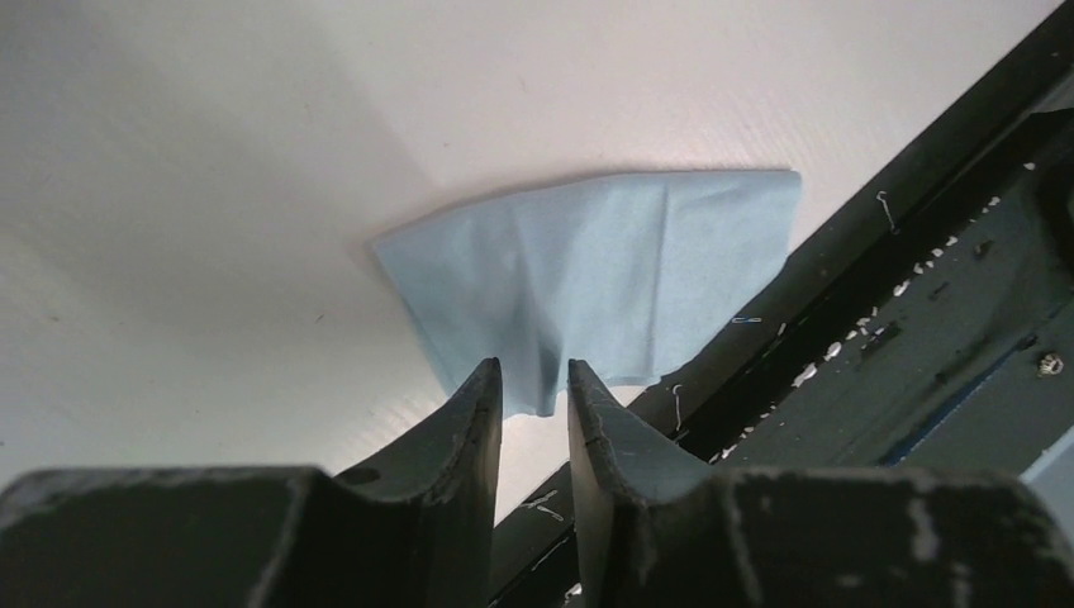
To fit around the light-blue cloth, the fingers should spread 2.7 in.
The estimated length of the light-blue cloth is 4.9 in.
